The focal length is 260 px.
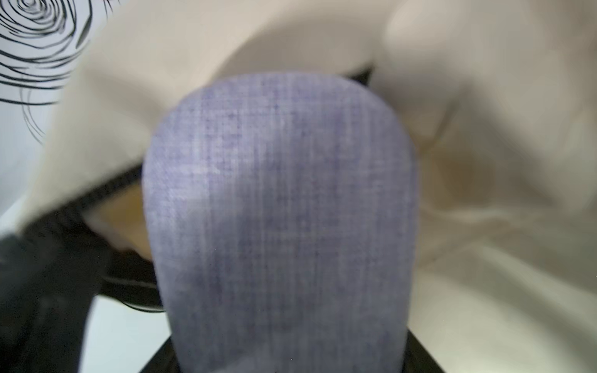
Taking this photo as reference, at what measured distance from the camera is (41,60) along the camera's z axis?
18.40 inches

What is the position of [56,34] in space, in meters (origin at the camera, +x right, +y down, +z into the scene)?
(-0.467, -0.273, 0.477)

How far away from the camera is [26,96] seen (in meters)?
0.458

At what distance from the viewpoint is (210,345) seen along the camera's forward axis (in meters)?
0.063

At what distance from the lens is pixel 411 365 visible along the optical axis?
7.2cm

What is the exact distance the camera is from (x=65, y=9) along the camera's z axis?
18.96 inches

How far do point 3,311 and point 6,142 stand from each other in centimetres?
60.9

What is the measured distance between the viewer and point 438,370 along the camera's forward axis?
0.225ft

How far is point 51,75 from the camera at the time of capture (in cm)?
47.6

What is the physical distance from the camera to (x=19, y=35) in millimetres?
448

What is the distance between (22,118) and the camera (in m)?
0.457

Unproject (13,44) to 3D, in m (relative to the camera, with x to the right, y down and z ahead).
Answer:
(-0.514, -0.239, 0.444)

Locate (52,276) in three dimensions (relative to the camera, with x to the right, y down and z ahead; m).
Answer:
(-0.060, 0.021, 0.062)
